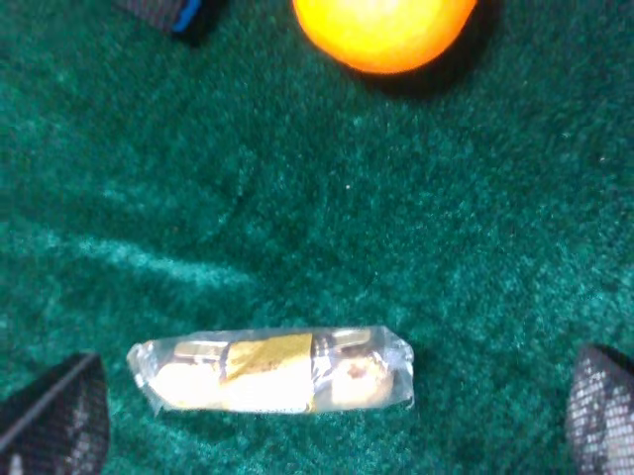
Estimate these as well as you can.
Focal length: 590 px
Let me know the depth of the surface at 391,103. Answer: The surface at 391,103 sits about 27.2 cm away.
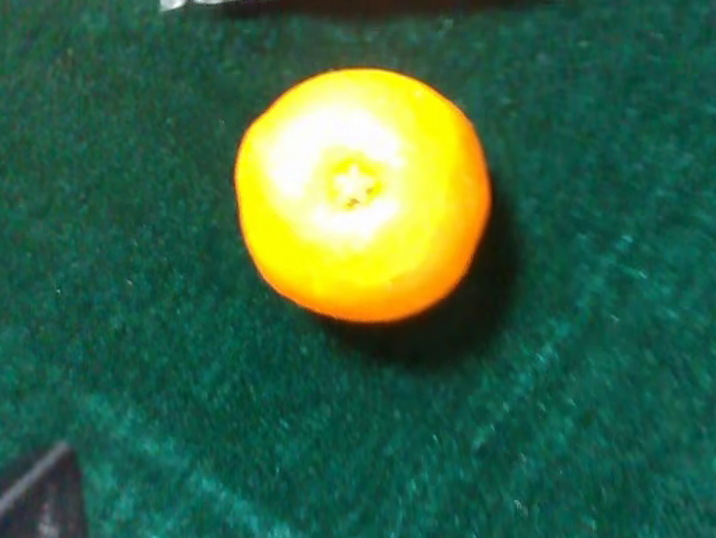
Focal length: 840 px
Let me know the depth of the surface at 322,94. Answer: The surface at 322,94 sits about 24.0 cm away.
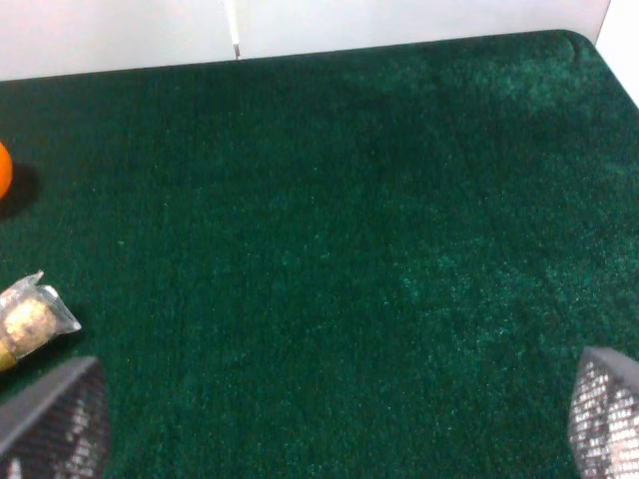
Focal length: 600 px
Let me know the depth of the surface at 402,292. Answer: The surface at 402,292 sits about 44.6 cm away.
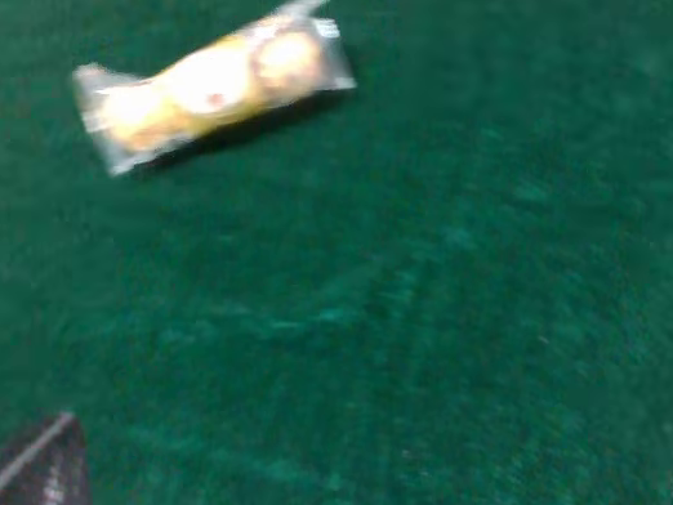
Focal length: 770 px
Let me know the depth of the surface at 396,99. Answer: The surface at 396,99 sits about 42.1 cm away.
